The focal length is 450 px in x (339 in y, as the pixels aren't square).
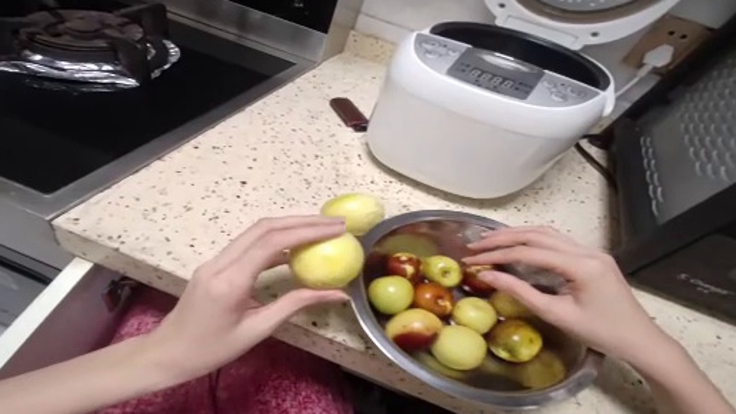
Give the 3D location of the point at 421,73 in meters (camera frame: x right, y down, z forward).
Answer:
(0.046, -0.156, 0.392)

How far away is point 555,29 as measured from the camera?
56.9 cm

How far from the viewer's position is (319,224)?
278 mm

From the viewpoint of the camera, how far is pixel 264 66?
71.7 centimetres

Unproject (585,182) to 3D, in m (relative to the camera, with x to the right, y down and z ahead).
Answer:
(0.299, -0.047, 0.628)

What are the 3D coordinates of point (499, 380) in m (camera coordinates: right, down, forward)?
(0.097, 0.171, 0.345)

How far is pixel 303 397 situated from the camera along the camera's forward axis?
0.476m

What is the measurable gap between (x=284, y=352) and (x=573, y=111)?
43.9 centimetres

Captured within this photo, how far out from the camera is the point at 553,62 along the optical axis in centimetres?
52.7

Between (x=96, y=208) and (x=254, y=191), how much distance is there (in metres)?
0.137

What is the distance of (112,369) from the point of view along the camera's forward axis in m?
0.262

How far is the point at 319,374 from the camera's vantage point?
50.5 cm

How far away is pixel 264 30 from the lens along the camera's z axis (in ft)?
2.560

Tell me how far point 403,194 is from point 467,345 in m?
0.226

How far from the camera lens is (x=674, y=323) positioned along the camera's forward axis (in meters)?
0.453
